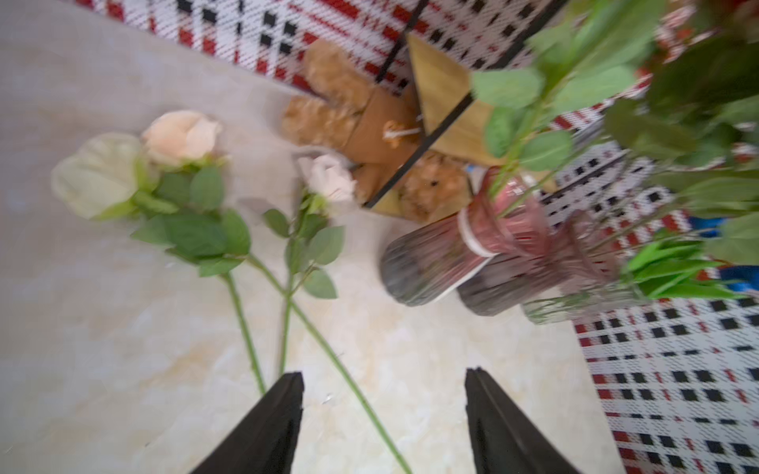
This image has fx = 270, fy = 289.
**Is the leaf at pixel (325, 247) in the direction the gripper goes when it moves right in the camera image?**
no

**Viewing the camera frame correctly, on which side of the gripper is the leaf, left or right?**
left

